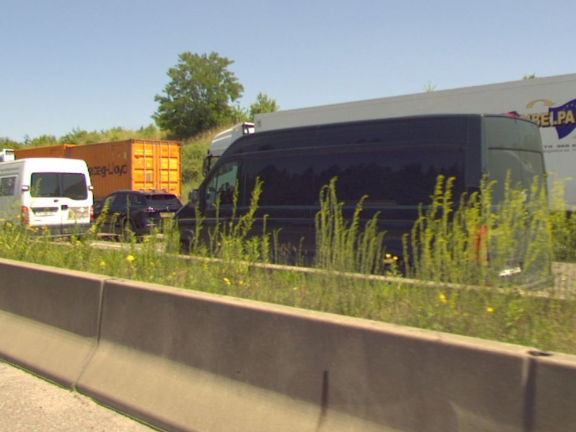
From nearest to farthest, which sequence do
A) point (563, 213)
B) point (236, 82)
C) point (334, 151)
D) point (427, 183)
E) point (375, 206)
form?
point (563, 213), point (427, 183), point (375, 206), point (334, 151), point (236, 82)

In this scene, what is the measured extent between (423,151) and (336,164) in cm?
136

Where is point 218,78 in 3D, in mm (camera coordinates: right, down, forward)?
(-6115, -11980, 56006)

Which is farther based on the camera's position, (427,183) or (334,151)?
(334,151)

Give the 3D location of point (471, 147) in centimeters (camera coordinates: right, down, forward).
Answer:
(210, -75, 692)

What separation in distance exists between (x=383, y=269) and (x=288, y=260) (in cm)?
169

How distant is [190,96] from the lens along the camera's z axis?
55.0 meters

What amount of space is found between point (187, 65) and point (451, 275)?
171 feet

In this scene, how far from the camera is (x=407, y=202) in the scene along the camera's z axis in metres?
7.45

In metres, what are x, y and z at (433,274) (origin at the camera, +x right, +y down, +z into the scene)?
(1.74, 0.68, 7.34)

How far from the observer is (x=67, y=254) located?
793cm

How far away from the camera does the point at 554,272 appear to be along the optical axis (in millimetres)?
3359

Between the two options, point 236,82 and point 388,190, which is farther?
point 236,82

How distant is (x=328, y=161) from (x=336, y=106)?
9894 millimetres

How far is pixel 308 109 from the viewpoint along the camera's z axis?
18.8 metres

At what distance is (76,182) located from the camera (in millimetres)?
18150

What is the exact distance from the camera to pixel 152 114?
56.1 metres

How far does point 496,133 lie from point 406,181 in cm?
123

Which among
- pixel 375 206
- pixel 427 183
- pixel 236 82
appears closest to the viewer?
pixel 427 183

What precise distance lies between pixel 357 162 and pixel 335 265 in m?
1.35

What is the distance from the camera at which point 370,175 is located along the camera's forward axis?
25.8 feet

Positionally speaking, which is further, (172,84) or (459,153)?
(172,84)

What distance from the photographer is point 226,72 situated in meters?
58.9
